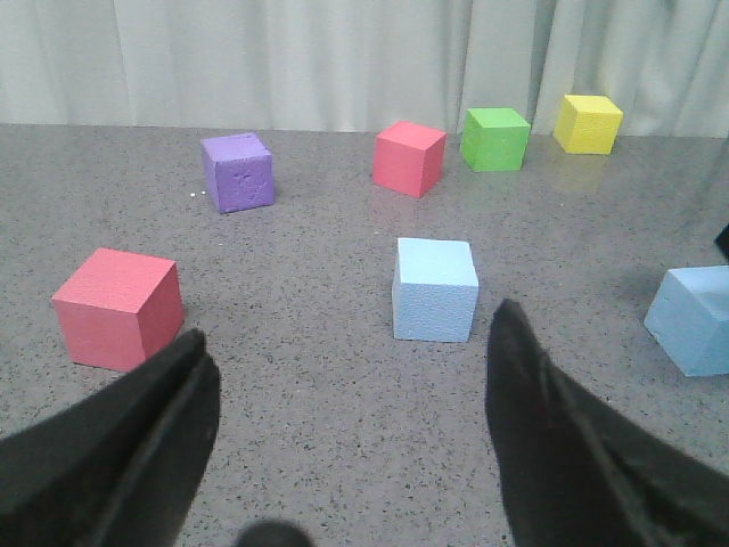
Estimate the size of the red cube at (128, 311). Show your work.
Real size ≈ 9.4 cm
Edges: (51, 298), (182, 321)
Size in the image = sqrt((182 - 51)^2 + (321 - 298)^2) = 133 px
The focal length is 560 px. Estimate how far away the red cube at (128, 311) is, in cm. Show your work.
Depth = focal length * real size / size in the image = 560 * 9.4 / 133 = 39.6 cm
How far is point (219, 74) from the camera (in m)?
0.726
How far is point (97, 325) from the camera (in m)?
0.378
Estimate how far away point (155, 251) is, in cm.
52.4
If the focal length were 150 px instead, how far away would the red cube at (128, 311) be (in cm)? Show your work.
Depth = focal length * real size / size in the image = 150 * 9.4 / 133 = 10.6 cm
